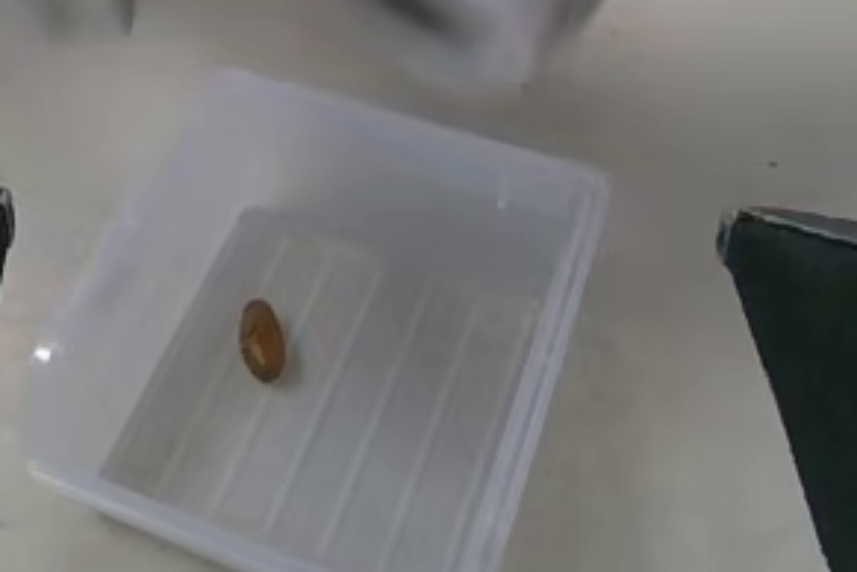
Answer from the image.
(1) width of the box (centimeters)? Number only.
Solution: 11.8
(2) What is the distance between the camera and the brown pellet (centimeters)? Number only.
Solution: 27.5
(3) Work out how far the box is from the camera's viewpoint. Answer in centimeters. Number only.
Solution: 30.2
